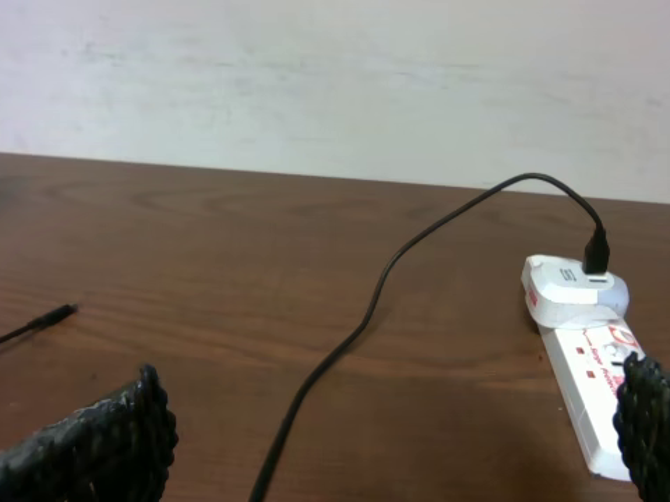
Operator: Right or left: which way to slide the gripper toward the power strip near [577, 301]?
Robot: right
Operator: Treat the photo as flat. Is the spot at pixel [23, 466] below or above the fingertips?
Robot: below
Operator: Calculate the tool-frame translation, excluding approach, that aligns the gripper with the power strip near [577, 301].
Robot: right: 13.6 cm, down: 9.8 cm
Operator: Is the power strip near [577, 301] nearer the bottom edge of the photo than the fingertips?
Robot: no
